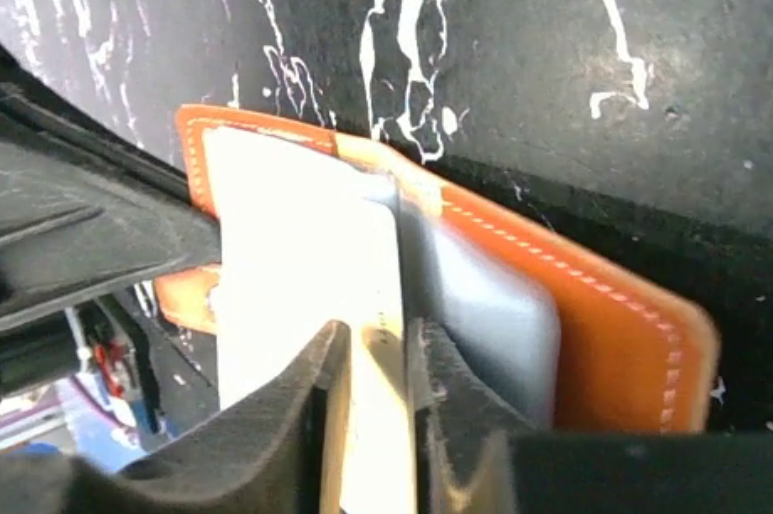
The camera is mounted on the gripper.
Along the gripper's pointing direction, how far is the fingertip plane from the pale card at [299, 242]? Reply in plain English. About 2.9 cm, forward only.
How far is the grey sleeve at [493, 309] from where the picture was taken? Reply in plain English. Roughly 12.9 cm from the viewpoint.
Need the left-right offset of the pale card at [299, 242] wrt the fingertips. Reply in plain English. Close to 1.9 cm to the left.
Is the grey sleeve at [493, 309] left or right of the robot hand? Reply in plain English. Hmm, right.
